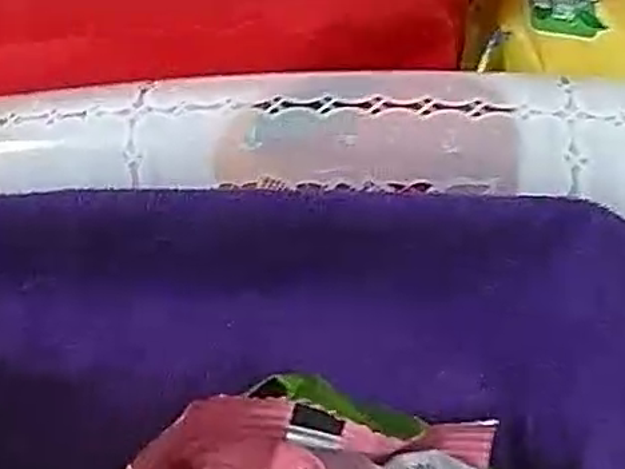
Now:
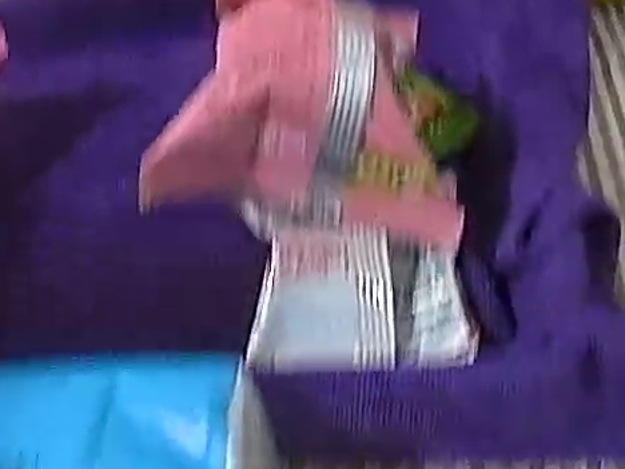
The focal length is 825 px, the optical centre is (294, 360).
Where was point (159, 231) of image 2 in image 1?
out of view
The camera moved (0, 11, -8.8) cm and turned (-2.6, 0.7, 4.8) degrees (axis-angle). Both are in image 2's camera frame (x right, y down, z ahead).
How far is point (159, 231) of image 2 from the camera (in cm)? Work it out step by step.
In image 1: out of view, so can't triangulate
Estimated depth ≈ 27.0 cm
